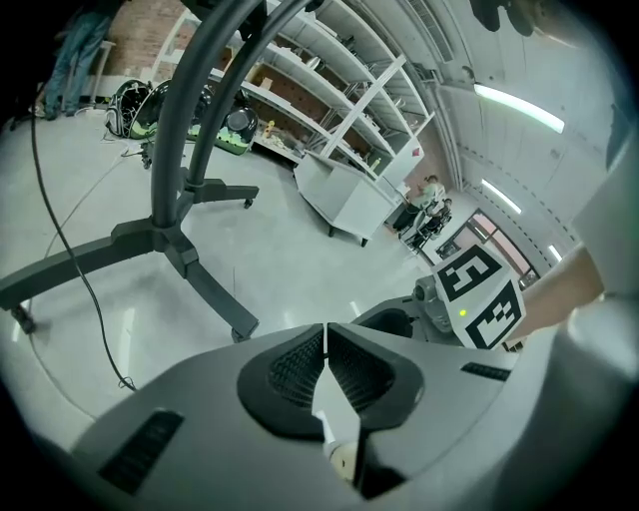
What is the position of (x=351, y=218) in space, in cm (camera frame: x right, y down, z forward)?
(18.1, -23.2, 97.3)

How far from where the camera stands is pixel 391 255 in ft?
5.653

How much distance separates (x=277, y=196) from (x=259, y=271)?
0.676 m

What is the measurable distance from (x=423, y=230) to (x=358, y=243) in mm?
3399

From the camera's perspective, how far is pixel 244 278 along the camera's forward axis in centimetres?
41.5

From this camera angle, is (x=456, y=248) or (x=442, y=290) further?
(x=456, y=248)

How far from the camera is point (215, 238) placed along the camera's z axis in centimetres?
43.9

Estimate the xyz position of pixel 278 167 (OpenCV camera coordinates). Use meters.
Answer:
(-0.523, -0.969, 1.526)

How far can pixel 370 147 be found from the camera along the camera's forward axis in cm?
231.6

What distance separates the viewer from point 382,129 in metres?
2.102

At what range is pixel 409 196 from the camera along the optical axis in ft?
10.671

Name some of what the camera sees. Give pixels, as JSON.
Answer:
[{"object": "white lead", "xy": [327, 426]}]

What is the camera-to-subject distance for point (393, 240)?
273.8cm

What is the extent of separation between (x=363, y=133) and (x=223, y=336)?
2.789 metres

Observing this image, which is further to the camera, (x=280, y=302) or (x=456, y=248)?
(x=456, y=248)

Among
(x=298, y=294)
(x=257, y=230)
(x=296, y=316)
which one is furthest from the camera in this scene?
(x=257, y=230)

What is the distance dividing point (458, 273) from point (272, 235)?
25.43 inches

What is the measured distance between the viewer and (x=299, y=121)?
1.672 metres
